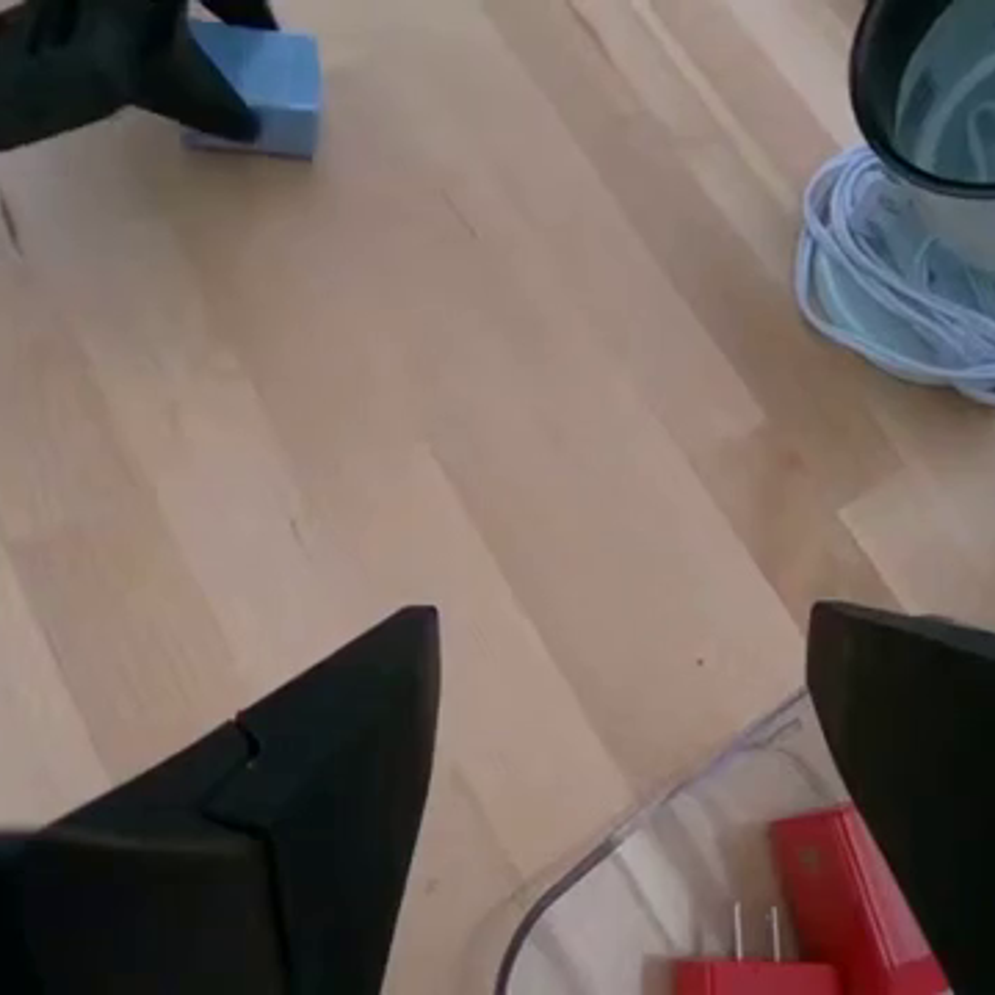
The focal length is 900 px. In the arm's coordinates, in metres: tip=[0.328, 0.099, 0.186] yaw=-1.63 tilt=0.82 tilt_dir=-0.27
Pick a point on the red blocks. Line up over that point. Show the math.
Red blocks: pixel (847, 899)
Going straight down, the gripper lands at: (446, 812)
Error right in the image ≈ 0.119 m
Error up in the image ≈ -0.026 m
Image right, in the arm's axes = (cos(yaw), sin(yaw)) = (cos(-1.63), sin(-1.63)) = (-0.059, -0.998)
Image up, in the arm's axes = (-sin(yaw), cos(yaw)) = (0.998, -0.059)
Move = error right × image right + error up × image up = 0.119 × (-0.059, -0.998) + (-0.026) × (0.998, -0.059) = (-0.033, -0.117) m
Goal = tip + move = (0.328, 0.099) + (-0.033, -0.117) = (0.295, -0.018) m
Length of the move = √((-0.033)² + (-0.117)²) = 0.122 m
Lined up before the move (within 0.02 m)? 0.122 ≥ 0.02, so no
